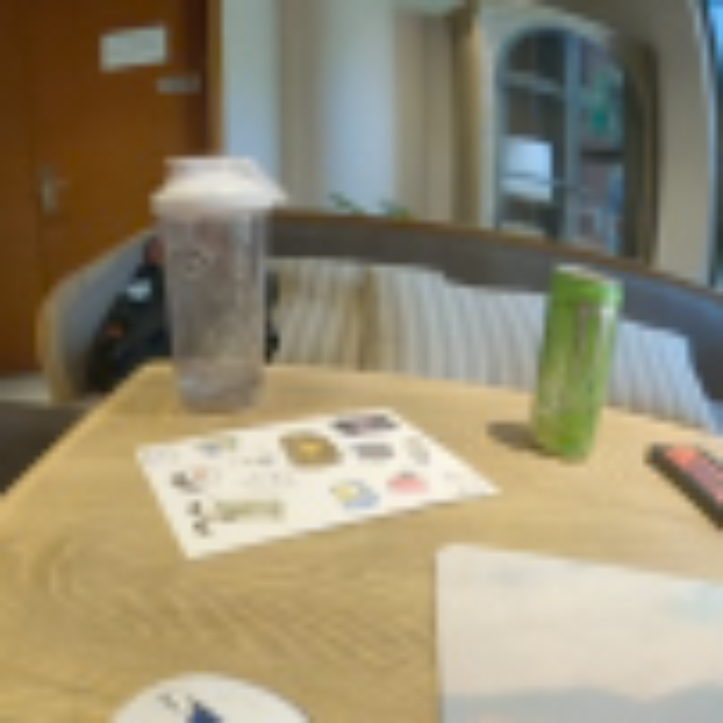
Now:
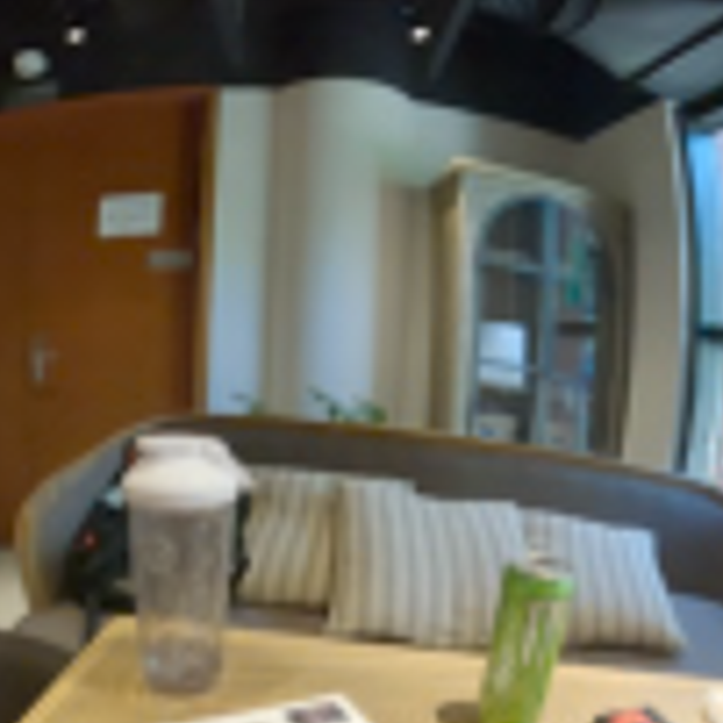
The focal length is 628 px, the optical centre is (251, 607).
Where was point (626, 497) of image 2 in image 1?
[659, 301]
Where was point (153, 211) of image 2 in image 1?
[159, 42]
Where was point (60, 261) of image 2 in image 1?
[64, 96]
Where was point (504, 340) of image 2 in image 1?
[530, 154]
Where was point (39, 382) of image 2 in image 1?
[50, 211]
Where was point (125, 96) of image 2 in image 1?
out of view
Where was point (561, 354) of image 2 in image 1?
[589, 176]
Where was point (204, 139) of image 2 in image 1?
out of view
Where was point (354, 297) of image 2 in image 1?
[373, 111]
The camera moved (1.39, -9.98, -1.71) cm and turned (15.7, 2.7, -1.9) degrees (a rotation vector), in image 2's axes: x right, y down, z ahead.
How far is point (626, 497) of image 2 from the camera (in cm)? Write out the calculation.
Match in image 1: (659, 301)
Lens distortion: too large to triangulate
Depth ≈ 142.4 cm
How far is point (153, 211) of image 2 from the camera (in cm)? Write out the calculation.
Match in image 1: (159, 42)
Lens distortion: too large to triangulate
Depth ≈ 271.2 cm
